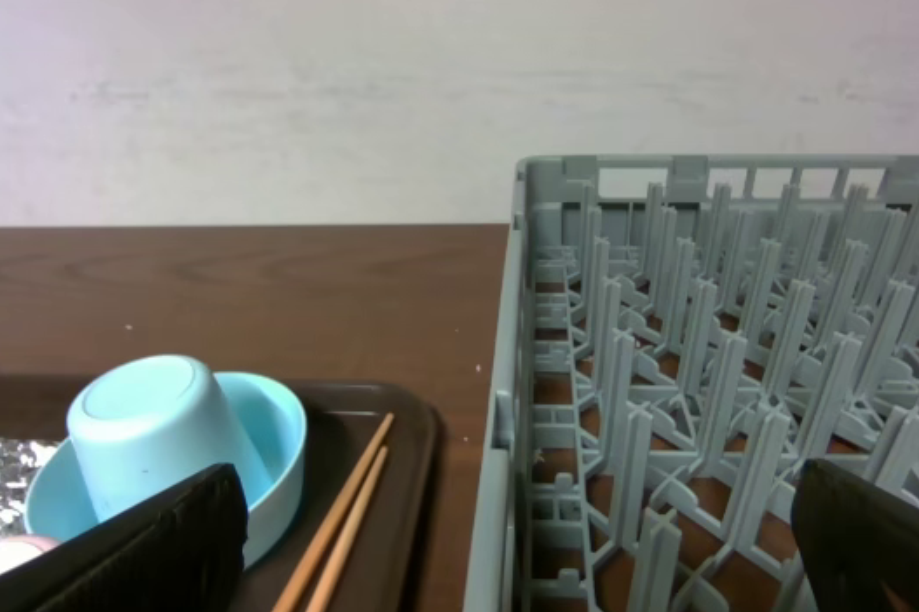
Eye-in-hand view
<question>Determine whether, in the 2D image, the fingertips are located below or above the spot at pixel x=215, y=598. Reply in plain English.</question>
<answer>The fingertips appear above the spot at pixel x=215, y=598 in the 2D image.</answer>
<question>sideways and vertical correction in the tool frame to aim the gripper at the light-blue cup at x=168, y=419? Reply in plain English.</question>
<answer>The in-plane displacement from the gripper axis to the light-blue cup at x=168, y=419 amounts to 14.3 centimeters left and 7.1 centimeters down.</answer>
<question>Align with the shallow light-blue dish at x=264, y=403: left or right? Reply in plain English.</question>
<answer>Left, judging by the image.</answer>
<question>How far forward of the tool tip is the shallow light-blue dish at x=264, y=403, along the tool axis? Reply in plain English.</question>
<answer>Looks like 18.7 centimeters.</answer>
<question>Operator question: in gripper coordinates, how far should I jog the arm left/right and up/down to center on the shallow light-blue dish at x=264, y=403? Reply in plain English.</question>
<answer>The gripper should go 13.4 centimeters left and 10.7 centimeters down.</answer>
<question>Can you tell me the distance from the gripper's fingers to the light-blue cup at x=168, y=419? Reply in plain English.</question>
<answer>My estimate: 20.1 centimeters.</answer>
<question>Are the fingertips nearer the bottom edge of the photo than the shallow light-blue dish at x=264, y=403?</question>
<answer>Yes.</answer>
